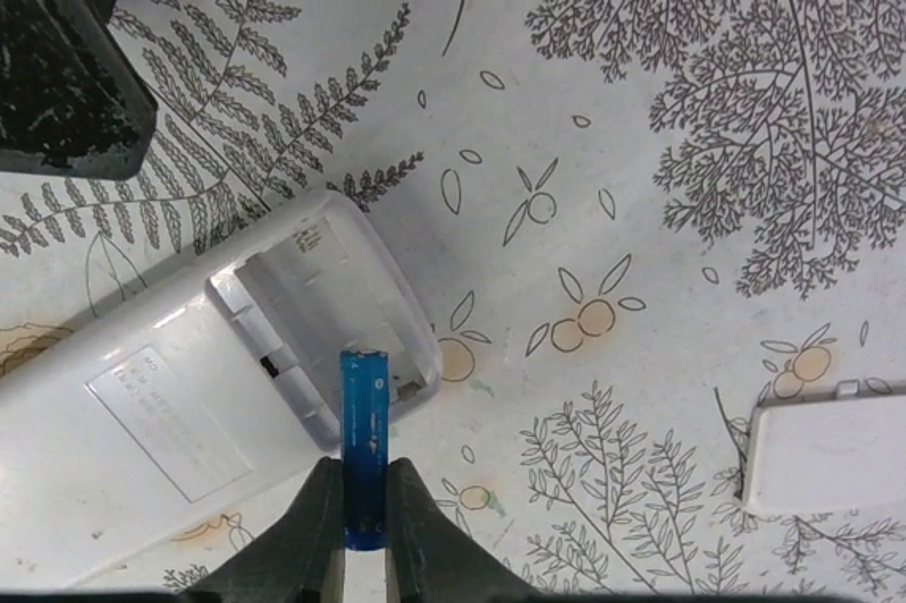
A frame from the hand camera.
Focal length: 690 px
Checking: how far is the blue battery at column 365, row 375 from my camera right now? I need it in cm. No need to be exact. That's 14 cm.
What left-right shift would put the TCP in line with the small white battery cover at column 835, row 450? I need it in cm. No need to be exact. Probably 13 cm right.
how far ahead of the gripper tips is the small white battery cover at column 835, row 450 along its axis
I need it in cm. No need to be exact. Still 2 cm.
